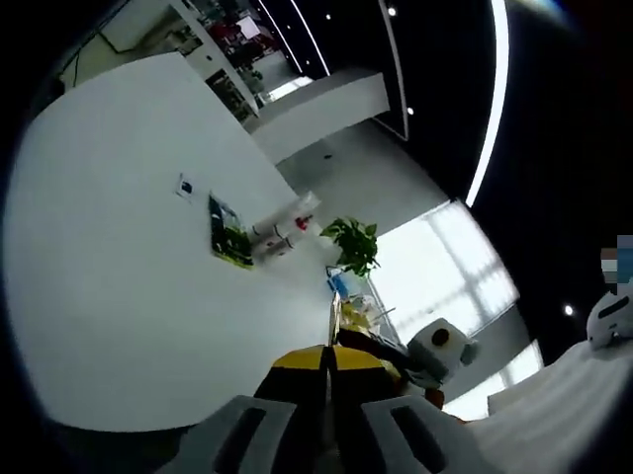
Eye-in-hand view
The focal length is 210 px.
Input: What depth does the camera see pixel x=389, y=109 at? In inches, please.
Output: The depth of pixel x=389, y=109 is 102.2 in.
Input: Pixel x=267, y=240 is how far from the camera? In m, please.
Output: Looking through the camera, pixel x=267, y=240 is about 0.425 m away.
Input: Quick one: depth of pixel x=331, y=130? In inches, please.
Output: The estimated depth of pixel x=331, y=130 from the camera is 106.0 in.
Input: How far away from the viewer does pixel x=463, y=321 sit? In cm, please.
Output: Pixel x=463, y=321 appears at a camera distance of 205.2 cm.
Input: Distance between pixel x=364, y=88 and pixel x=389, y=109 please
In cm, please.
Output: The straight-line distance between pixel x=364, y=88 and pixel x=389, y=109 is 58.5 cm.
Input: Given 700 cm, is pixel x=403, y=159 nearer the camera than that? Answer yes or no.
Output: yes
